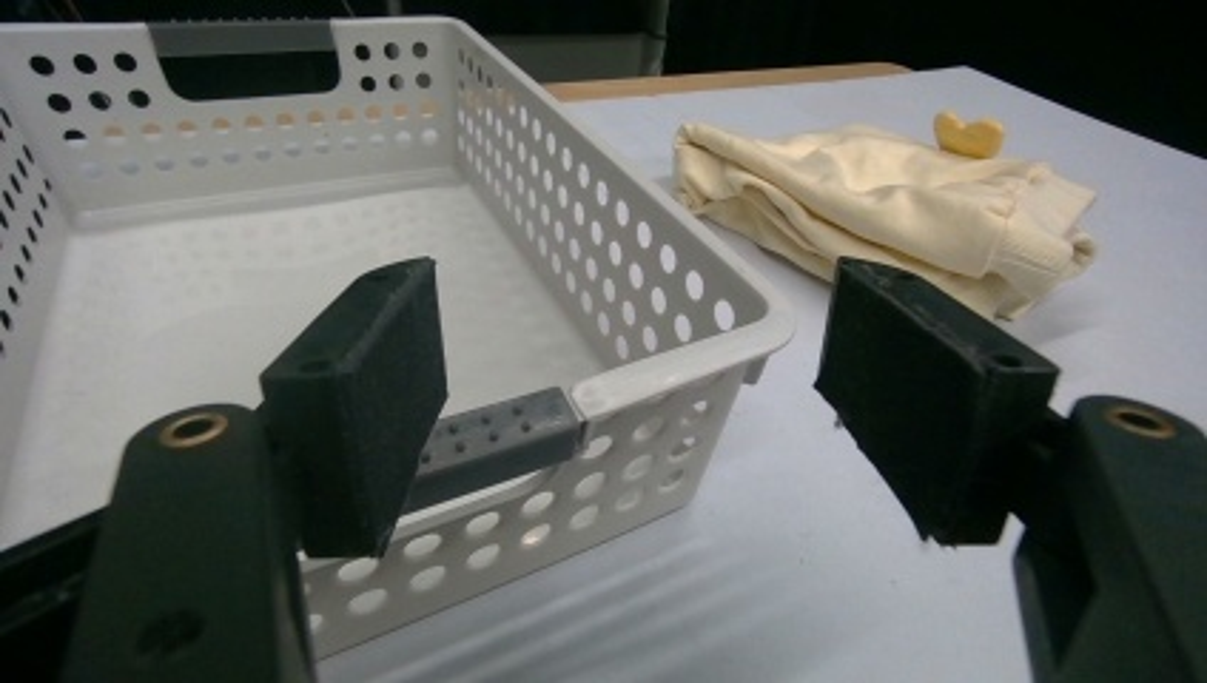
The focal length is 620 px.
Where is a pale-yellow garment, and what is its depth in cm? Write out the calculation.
Position in the image: (835, 192)
Edge pixels: (675, 169), (1090, 256)
Size in pixels = sqrt((1090 - 675)^2 + (256 - 169)^2) = 424 px
Physical size: about 21.2 cm
Distance from the camera = focal length * physical size / size in pixels = 620 * 21.2 / 424 = 31.0 cm
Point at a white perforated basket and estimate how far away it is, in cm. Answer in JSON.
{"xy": [197, 214], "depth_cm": 30.9}
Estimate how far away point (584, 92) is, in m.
0.56
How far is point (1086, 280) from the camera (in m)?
0.35
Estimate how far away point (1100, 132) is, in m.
0.55
